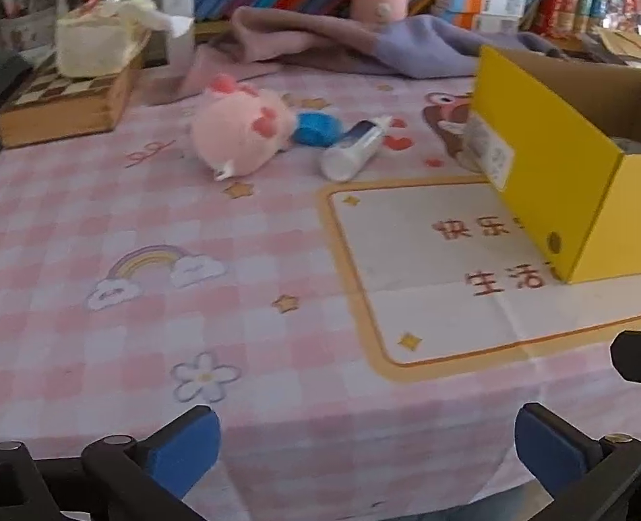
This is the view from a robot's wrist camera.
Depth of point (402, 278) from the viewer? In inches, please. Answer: 14.0
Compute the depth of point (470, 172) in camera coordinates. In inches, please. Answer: 18.7
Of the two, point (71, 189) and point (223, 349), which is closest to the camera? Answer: point (223, 349)
